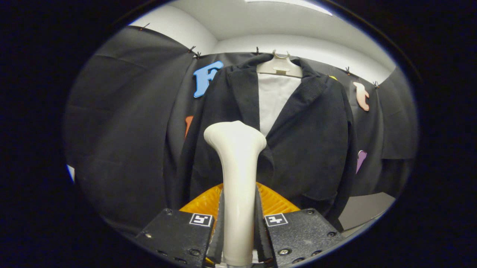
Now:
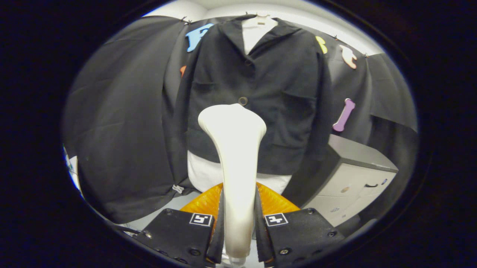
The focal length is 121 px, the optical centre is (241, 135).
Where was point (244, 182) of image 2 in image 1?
moved
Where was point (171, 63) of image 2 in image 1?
[176, 109]
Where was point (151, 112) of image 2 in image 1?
[153, 163]
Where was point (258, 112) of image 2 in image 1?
hidden
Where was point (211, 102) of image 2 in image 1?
hidden
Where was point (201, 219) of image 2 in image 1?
on the gripper
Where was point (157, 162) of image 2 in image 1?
[157, 209]
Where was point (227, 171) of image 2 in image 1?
moved
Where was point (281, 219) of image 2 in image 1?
on the gripper
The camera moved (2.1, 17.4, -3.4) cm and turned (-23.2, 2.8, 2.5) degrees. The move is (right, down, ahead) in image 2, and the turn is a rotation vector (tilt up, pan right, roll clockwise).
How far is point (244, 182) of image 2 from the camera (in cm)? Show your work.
In image 1: it moved, so can't triangulate
Depth by eye ≈ 11.7 cm
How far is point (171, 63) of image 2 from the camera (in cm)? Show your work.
In image 1: (176, 109)
Lens distortion: too large to triangulate
Depth by eye ≈ 64.8 cm
